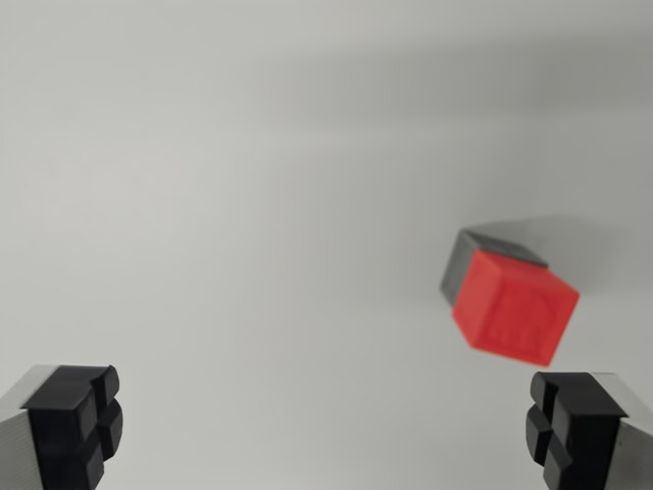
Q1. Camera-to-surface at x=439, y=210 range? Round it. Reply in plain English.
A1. About 42 centimeters.

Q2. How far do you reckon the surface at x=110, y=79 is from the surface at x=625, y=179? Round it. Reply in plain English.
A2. Somewhere around 41 centimeters.

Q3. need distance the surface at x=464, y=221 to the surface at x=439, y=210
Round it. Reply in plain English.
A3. Close to 2 centimeters.

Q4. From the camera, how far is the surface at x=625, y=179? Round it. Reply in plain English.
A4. Close to 42 centimeters.

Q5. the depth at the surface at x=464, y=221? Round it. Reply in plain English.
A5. Depth: 42 centimeters.

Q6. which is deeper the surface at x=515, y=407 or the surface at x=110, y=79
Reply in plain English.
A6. The surface at x=515, y=407, by depth.

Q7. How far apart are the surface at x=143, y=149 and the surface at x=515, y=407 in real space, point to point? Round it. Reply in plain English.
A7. Just about 39 centimeters.

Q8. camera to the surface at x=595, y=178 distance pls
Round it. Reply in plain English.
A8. Close to 42 centimeters.

